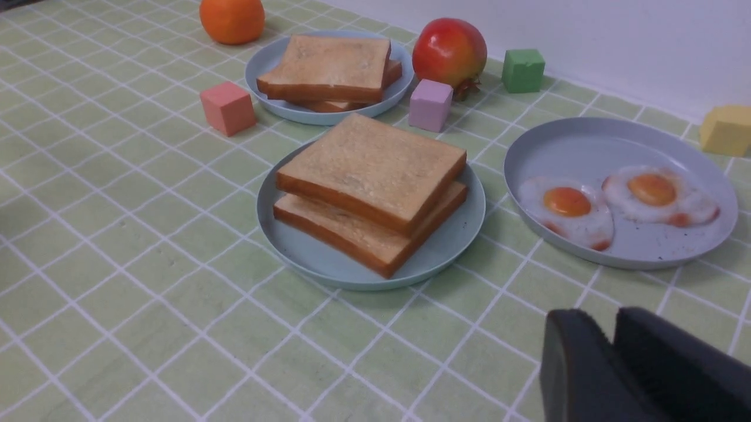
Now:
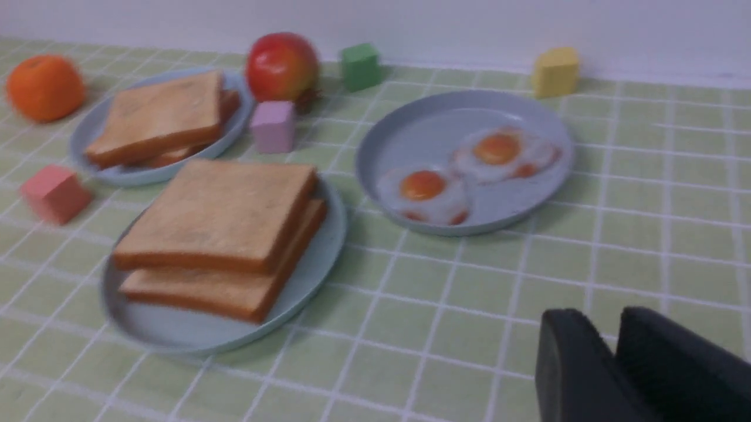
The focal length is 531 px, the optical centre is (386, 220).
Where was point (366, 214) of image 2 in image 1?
[503, 212]
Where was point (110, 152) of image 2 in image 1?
[281, 86]
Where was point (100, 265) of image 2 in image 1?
[256, 181]
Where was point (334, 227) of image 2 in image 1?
[473, 214]
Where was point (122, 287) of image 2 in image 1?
[277, 204]
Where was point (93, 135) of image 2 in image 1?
[268, 66]
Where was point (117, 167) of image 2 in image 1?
[282, 101]
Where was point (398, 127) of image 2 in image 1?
[553, 139]
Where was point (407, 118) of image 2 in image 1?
[564, 133]
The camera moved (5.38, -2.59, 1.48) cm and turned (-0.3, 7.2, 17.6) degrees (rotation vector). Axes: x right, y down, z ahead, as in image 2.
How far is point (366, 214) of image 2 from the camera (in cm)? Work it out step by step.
Match in image 1: (503, 212)
Lens distortion: small
With the camera's turn undone = (503, 212) rotated by (0.3, -7.2, -17.6) degrees = (427, 185)
Disparity in x = 427 - 366 = 61 px
Pixels from centre = 427 - 386 = 41 px
Depth = (focal length * move right - pixels from centre * move ahead) / disparity = (531 * 5.38 - 41 * 1.48) / 61 = (2856.78 - 60.68) / 61 = 2796.1 / 61 = 45.8 cm
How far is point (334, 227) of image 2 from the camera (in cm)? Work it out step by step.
Match in image 1: (473, 214)
Lens distortion: small
With the camera's turn undone = (473, 214) rotated by (0.3, -7.2, -17.6) degrees = (400, 196)
Disparity in x = 400 - 334 = 66 px
Pixels from centre = 400 - 386 = 14 px
Depth = (focal length * move right - pixels from centre * move ahead) / disparity = (531 * 5.38 - 14 * 1.48) / 66 = (2856.78 - 20.72) / 66 = 2836.06 / 66 = 43.0 cm
